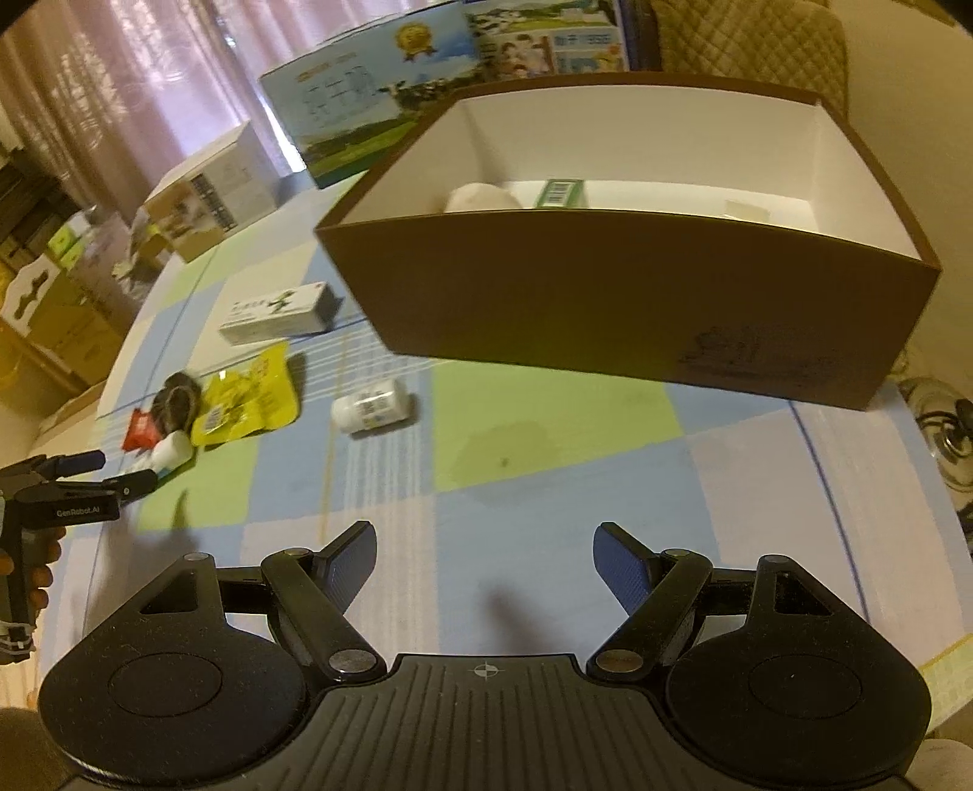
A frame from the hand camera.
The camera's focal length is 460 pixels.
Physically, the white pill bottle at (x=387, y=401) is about 0.05 m in length.
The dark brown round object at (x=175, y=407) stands 0.04 m high.
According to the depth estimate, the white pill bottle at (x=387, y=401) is 0.28 m from the camera.
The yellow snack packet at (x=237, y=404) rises 0.02 m from the table.
